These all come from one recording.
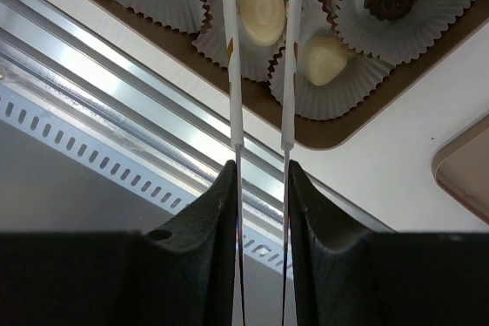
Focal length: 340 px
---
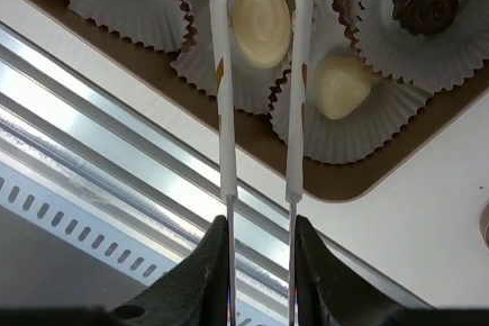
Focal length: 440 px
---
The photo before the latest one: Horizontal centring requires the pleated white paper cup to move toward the left.
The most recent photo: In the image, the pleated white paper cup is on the right.
